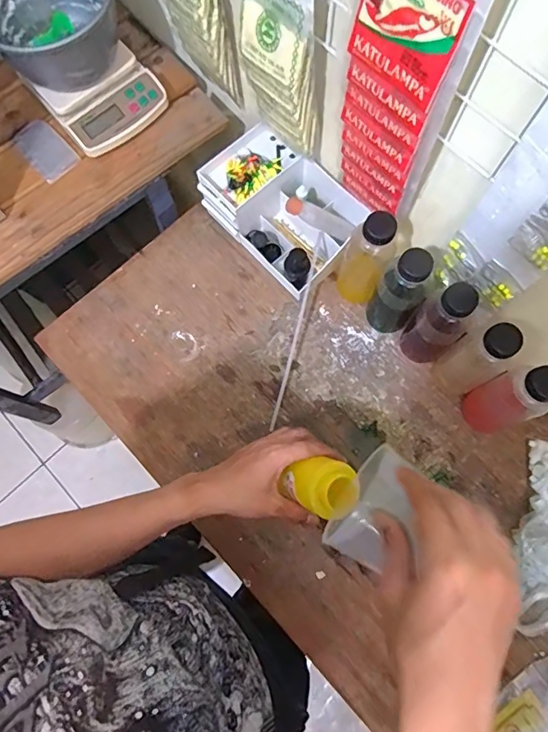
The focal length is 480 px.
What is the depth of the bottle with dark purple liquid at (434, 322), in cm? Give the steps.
Opposite edges: (470, 284), (410, 360)
Physical size ≈ 13.2 cm
Size in the image = √((470 - 410)² + (360 - 284)²) = 97 px
Depth = focal length × physical size / size in the image = 480 × 13.2 / 97 = 65.3 cm
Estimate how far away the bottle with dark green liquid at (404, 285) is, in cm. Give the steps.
Opposite edges: (424, 249), (378, 332)
Physical size ≈ 13.4 cm
Size in the image = √((424 - 378)² + (332 - 249)²) = 95 px
Depth = focal length × physical size / size in the image = 480 × 13.4 / 95 = 67.7 cm
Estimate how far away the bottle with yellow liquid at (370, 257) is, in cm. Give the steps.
Opposite edges: (389, 213), (345, 300)
Physical size ≈ 13.9 cm
Size in the image = √((389 - 345)² + (300 - 213)²) = 97 px
Depth = focal length × physical size / size in the image = 480 × 13.9 / 97 = 68.8 cm
